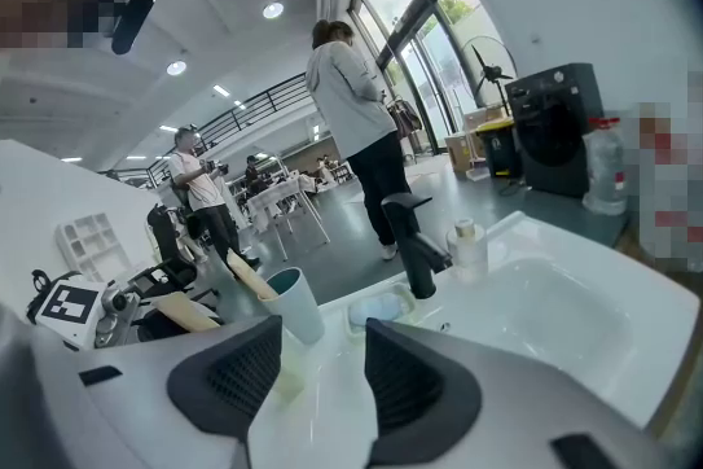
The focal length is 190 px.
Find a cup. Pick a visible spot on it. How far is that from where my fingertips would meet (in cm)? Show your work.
Where the fingertips would meet: pixel (311, 316), depth ≈ 10.7 cm
Cup: pixel (295, 303), depth ≈ 26.6 cm
Ahead = object depth − fingertip depth = 26.6 − 10.7 = 15.9 cm
Right of the fingertips ≈ -3.2 cm
Down from the fingertips ≈ 6.1 cm
Straight-line distance = √(ahead² + right² + down²) = √(15.9² + (-3.2)² + 6.1²) = 17.3 cm
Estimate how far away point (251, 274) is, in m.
0.27
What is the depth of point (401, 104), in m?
3.35
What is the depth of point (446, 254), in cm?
18.8
